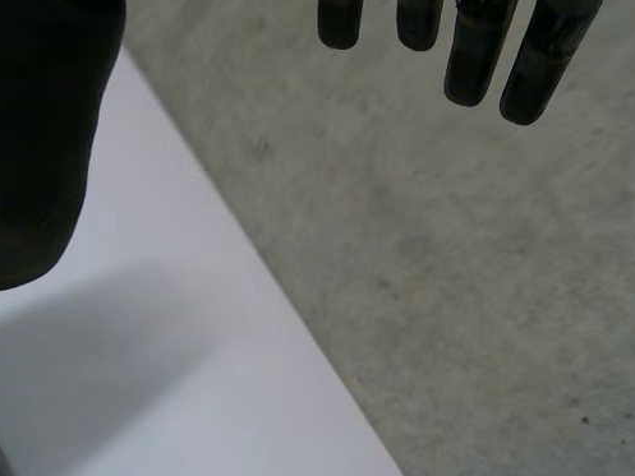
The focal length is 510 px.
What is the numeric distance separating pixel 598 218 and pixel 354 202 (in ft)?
0.804

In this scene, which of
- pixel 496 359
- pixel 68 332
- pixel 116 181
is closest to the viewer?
pixel 68 332

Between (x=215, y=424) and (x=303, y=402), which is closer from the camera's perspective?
(x=215, y=424)

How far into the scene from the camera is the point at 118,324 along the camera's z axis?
0.349 m

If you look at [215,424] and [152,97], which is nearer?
[215,424]

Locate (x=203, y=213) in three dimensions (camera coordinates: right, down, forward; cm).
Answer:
(-12.1, -2.6, 53.8)

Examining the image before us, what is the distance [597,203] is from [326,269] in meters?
0.287

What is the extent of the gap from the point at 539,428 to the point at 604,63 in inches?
14.97

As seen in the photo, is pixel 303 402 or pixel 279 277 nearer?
pixel 303 402

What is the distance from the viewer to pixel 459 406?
0.564m

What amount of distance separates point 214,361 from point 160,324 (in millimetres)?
56

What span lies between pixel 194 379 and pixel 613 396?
0.425 metres

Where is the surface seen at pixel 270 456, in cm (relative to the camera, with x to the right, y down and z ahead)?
(-3.7, 17.3, 40.2)

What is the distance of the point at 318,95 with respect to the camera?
0.543m

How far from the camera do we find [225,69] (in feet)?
1.856

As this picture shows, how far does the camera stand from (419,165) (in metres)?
0.528

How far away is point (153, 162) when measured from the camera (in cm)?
51.0

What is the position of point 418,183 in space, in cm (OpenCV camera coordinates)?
(10.7, -5.8, 53.2)

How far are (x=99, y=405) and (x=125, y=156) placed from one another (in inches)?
10.04

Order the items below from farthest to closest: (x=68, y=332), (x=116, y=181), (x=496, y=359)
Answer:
(x=496, y=359), (x=116, y=181), (x=68, y=332)

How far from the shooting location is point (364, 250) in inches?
22.09

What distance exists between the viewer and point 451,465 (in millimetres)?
579

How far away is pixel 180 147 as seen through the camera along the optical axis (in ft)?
1.892
